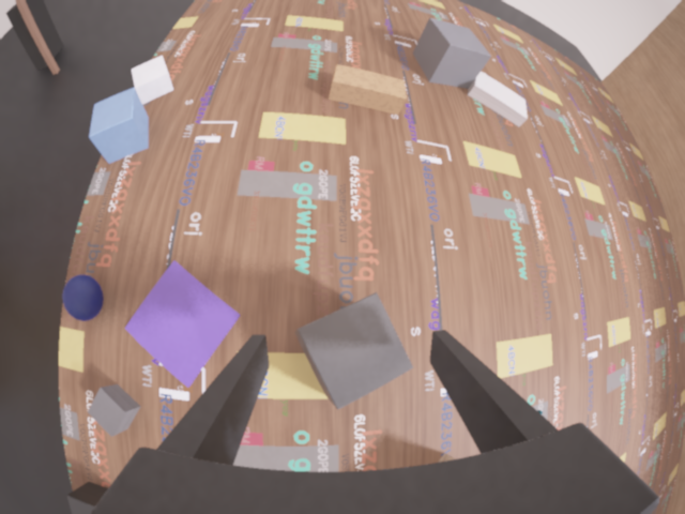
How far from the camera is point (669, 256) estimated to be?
0.367 metres

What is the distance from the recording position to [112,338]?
165mm

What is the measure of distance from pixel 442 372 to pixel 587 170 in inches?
17.51

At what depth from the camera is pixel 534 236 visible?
265mm

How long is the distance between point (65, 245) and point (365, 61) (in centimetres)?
134.9

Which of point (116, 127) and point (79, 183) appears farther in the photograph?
point (79, 183)

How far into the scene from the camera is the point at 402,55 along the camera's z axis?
31.4 cm

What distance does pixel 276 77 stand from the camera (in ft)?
0.856

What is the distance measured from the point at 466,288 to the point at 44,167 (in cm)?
186.3

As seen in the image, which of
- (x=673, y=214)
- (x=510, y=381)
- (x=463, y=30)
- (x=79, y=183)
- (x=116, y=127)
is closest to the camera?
(x=116, y=127)

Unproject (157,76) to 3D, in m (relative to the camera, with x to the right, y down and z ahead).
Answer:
(-0.181, -0.176, 0.210)

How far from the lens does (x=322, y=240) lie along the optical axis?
0.218 m

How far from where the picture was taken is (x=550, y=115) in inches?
14.08

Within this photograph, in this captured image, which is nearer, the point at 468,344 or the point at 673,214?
the point at 468,344

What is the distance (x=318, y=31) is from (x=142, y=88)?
226 mm

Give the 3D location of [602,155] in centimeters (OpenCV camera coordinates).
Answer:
(48.1, -18.8, 37.2)

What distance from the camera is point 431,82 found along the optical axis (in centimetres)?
30.5
